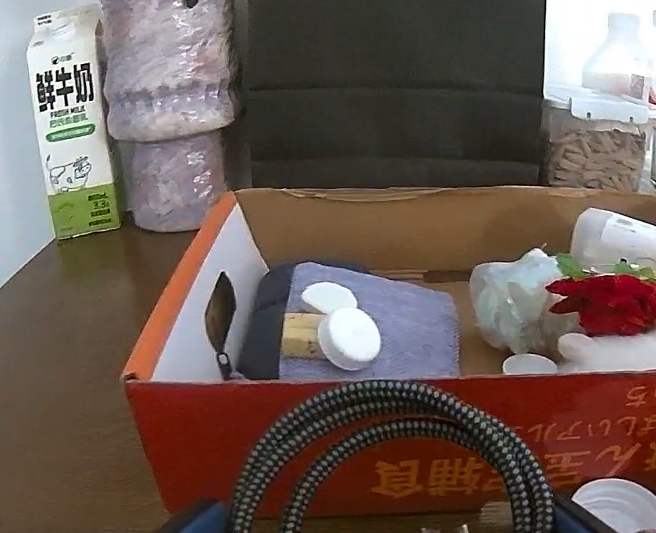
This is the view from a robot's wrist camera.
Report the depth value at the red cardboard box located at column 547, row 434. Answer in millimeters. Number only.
195
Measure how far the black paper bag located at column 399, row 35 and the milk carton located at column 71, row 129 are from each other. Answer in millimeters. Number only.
320
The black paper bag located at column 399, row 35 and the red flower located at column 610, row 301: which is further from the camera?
black paper bag
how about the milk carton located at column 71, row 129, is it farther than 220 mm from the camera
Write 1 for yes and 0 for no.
1
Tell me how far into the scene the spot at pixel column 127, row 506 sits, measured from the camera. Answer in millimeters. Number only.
232
